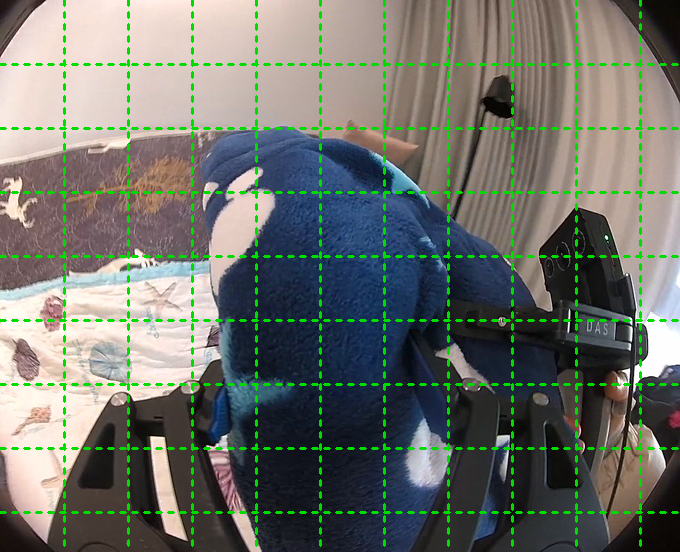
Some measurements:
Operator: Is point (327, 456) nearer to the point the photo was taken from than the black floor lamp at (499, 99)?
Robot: Yes
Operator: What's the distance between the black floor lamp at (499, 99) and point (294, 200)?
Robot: 37.6 inches
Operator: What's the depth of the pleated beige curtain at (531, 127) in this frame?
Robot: 26.3 inches
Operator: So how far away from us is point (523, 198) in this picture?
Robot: 31.1 inches
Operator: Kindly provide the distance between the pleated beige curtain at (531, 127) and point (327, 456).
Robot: 45.4 inches
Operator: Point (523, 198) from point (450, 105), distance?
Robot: 21.6 inches
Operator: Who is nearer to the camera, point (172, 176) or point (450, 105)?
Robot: Point (172, 176)
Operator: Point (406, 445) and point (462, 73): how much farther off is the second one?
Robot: 30.2 inches
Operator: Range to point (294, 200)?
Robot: 3.9 inches
